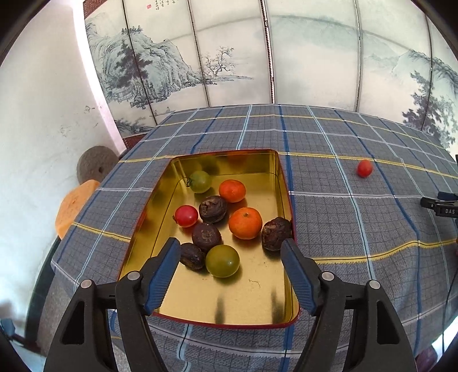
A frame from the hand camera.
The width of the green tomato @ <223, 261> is 4 centimeters.
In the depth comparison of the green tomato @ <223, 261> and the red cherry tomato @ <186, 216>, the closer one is the green tomato.
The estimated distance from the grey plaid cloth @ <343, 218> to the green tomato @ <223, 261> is 18 centimeters.
